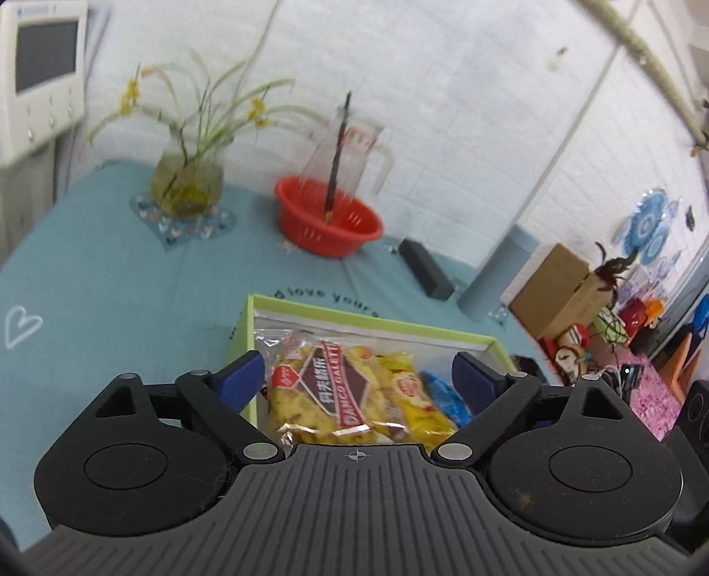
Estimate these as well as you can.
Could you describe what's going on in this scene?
A black robotic gripper is in front of a table with a blue-green cloth, set against a white brick wall. On the table are a box of packaged goods, a red basket with a clear jug, and a vase of yellow flowers. More colourful items and a cardboard box are off to the right.
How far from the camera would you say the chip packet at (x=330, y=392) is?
About 0.209 m
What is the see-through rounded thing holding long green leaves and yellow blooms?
Vase
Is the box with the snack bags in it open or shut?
Open
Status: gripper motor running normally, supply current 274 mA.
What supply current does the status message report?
274 mA
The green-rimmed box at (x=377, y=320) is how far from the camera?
About 0.289 m
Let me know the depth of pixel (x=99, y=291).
About 0.252 m
